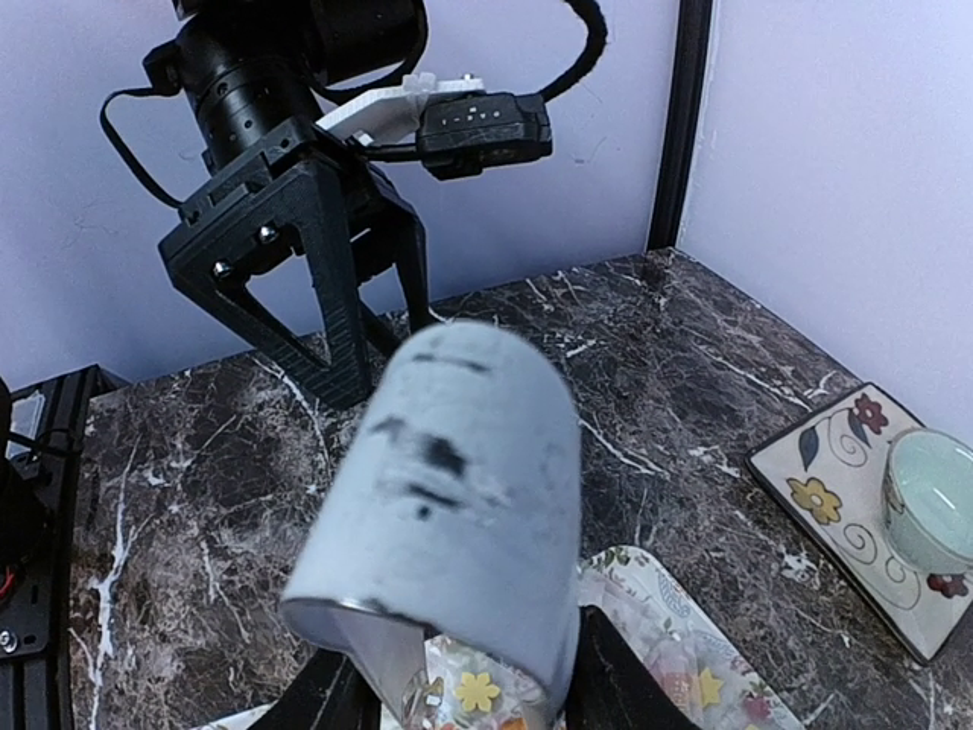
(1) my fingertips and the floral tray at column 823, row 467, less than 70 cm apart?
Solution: yep
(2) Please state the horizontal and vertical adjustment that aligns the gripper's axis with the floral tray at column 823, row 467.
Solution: right: 27.3 cm; down: 13.0 cm
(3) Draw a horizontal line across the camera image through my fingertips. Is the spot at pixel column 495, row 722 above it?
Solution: nope
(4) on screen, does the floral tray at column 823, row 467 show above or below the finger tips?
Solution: above
